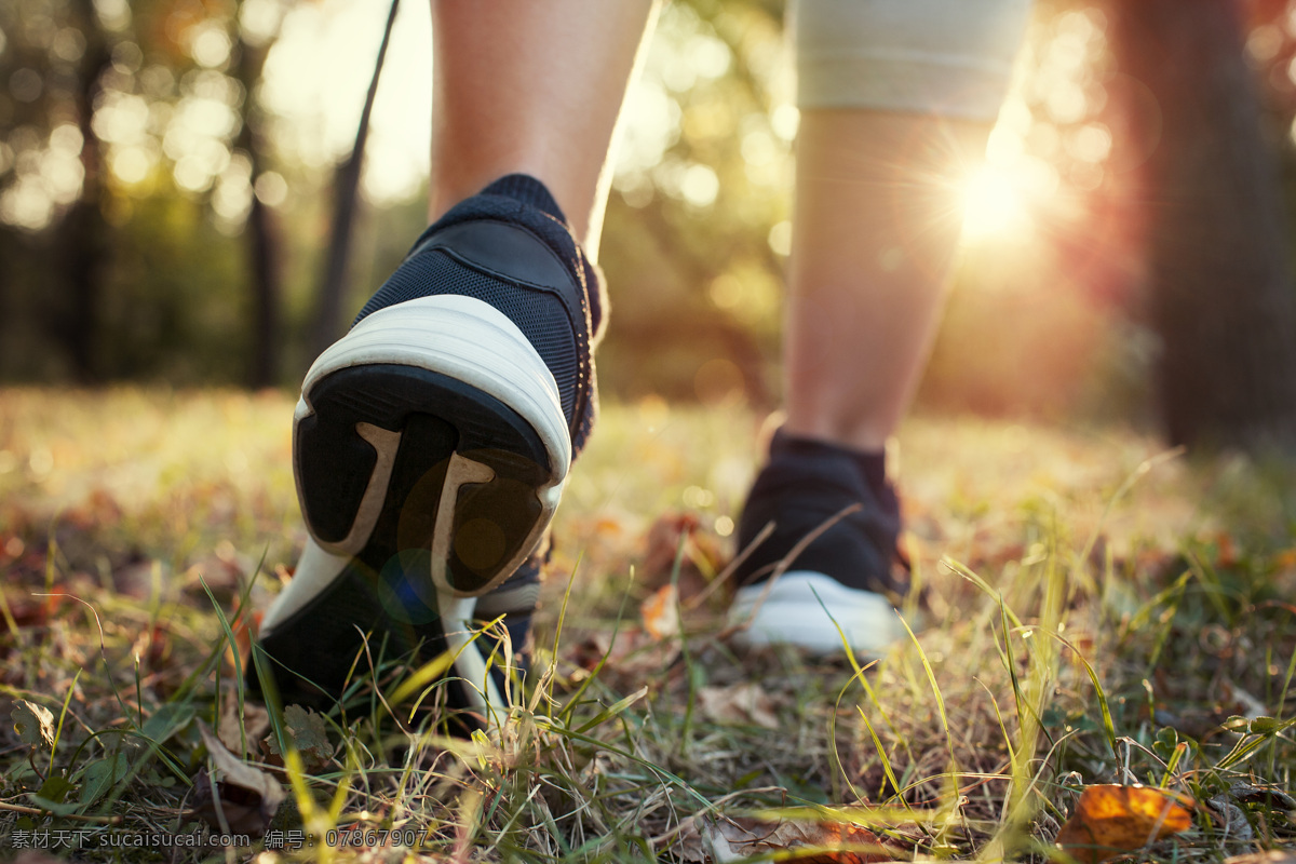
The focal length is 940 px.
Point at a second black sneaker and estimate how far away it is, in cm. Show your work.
Pixel: (439, 450)
Endpoints: (329, 703), (539, 183)
Span in pixels = sqrt((539 - 329)**2 + (703 - 183)**2) = 561 px
True span ~ 19.1 cm
Distance = focal length * true span / span in pixels = 940 * 19.1 / 561 = 32.0 cm
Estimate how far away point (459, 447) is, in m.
0.30
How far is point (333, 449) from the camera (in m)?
0.30
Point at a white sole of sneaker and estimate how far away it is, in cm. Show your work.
Pixel: (459, 401)
Endpoints: (326, 688), (478, 304)
Span in pixels = sqrt((478 - 326)**2 + (688 - 304)**2) = 413 px
True span ~ 13.4 cm
Distance = focal length * true span / span in pixels = 940 * 13.4 / 413 = 30.5 cm
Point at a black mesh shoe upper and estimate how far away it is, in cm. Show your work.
Pixel: (516, 281)
Endpoints: (448, 212), (596, 408)
Span in pixels = sqrt((596 - 448)**2 + (408 - 212)**2) = 246 px
True span ~ 8.9 cm
Distance = focal length * true span / span in pixels = 940 * 8.9 / 246 = 34.0 cm
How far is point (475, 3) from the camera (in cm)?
37.0
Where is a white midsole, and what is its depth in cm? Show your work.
Pixel: (460, 359)
Endpoints: (346, 336), (569, 447)
Span in pixels = sqrt((569 - 346)**2 + (447 - 336)**2) = 249 px
True span ~ 7.9 cm
Distance = focal length * true span / span in pixels = 940 * 7.9 / 249 = 29.8 cm
